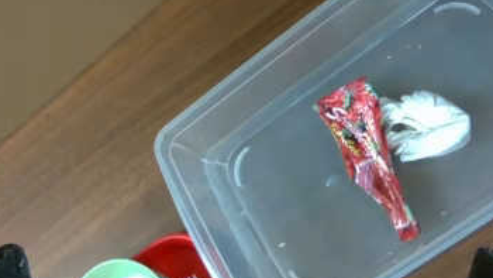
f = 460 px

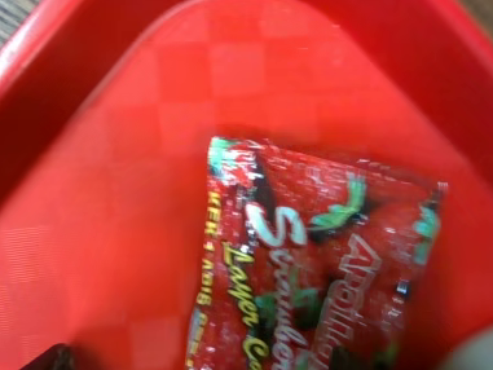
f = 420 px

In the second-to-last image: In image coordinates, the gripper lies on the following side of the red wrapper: left.
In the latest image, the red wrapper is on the right.
